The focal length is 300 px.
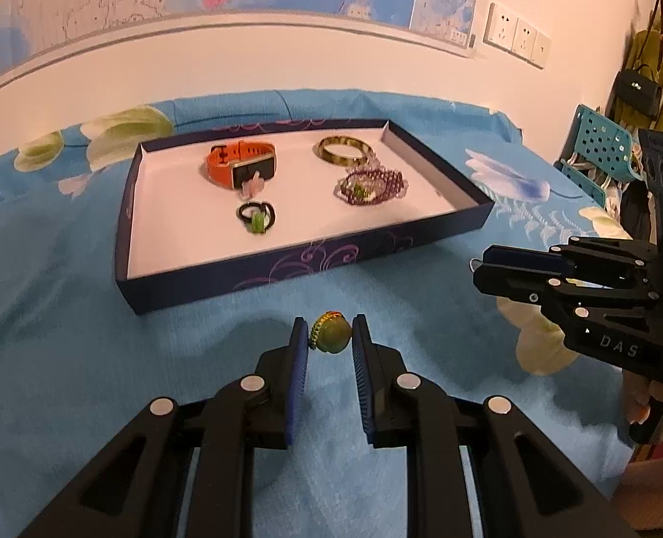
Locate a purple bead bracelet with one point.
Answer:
[372,184]

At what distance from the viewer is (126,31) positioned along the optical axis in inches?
7.73

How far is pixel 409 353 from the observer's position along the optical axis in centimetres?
16.6

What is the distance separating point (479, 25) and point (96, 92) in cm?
60.4

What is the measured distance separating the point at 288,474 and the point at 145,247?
0.17 meters

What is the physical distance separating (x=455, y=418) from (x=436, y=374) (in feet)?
0.31

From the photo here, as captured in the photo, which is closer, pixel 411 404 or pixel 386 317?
pixel 411 404

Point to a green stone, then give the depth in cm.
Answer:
(255, 216), 20.6 cm

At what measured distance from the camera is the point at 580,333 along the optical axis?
0.10 m

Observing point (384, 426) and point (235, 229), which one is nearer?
point (384, 426)

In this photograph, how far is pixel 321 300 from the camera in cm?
18.3

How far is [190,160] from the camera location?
26.4 cm

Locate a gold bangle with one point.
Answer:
(343, 150)

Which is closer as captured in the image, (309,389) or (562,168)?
(309,389)

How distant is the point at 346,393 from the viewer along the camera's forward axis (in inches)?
5.72

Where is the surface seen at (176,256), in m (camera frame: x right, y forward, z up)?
(-0.105, 0.186, 0.007)

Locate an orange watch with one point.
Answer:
(240, 163)

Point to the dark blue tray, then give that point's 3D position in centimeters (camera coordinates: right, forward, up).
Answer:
(306, 266), at (-1.6, 18.7, 0.2)

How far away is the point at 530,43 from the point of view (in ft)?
1.30

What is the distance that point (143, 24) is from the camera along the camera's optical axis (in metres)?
0.20

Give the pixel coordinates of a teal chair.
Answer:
[604, 149]

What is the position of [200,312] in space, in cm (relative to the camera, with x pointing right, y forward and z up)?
(-7.7, 16.3, -2.7)

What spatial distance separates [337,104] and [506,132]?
422 mm
